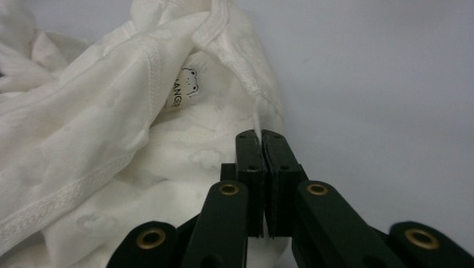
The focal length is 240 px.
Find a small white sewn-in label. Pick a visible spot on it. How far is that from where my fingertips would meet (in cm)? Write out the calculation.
Where the fingertips would meet: pixel (255, 152), depth: about 11.2 cm
Small white sewn-in label: pixel (185, 89), depth: about 14.0 cm
Ahead = object depth - fingertip depth = 14.0 - 11.2 = 2.8 cm
Right of the fingertips: about -3.8 cm
Down from the fingertips: about -3.4 cm
Straight-line distance = sqrt(ahead^2 + right^2 + down^2) = sqrt(2.8^2 + (-3.8)^2 + (-3.4)^2) = 5.8 cm
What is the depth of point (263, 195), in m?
0.078
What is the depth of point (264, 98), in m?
0.110
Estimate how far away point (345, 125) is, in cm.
13.5
